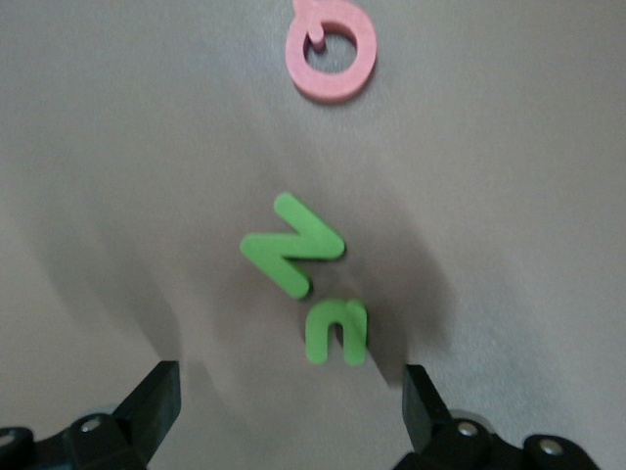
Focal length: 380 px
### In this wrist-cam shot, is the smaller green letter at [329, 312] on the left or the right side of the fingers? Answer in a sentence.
In this image, the smaller green letter at [329, 312] sits on the gripper's right.

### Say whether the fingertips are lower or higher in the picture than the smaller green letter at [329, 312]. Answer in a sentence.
The fingertips are lower in the picture.

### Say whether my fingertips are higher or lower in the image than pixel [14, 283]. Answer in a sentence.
The fingertips are lower in the image.

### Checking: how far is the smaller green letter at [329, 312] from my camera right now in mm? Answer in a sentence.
By my estimate, the smaller green letter at [329, 312] is 146 millimeters from the camera.

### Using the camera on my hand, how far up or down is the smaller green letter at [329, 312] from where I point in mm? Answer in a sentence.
The up/down offset of the smaller green letter at [329, 312] from the tool axis, in the gripper's own frame, is 35 millimeters up.

